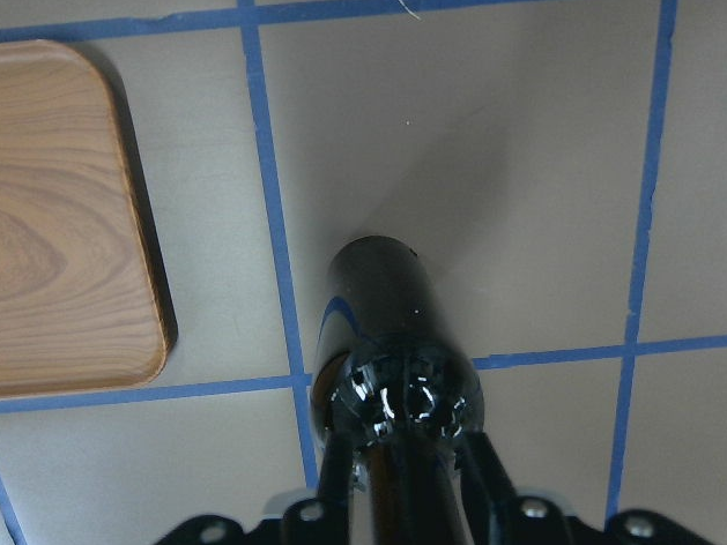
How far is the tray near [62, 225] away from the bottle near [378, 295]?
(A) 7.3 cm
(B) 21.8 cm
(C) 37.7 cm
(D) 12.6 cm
(B) 21.8 cm
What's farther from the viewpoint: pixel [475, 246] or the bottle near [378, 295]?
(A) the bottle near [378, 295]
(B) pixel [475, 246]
(B) pixel [475, 246]
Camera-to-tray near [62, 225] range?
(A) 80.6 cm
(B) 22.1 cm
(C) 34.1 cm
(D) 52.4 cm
(C) 34.1 cm
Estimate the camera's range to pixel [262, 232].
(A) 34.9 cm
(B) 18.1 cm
(A) 34.9 cm
